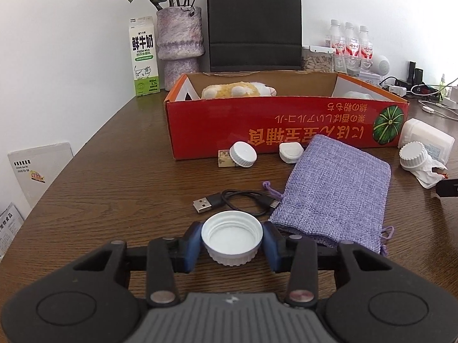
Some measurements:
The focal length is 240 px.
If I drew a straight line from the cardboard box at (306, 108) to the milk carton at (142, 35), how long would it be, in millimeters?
535 mm

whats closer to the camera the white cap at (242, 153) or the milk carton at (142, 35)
The white cap

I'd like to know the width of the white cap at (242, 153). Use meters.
0.030 m

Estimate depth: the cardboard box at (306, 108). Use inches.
9.9 in

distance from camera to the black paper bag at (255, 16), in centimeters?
54.0 cm

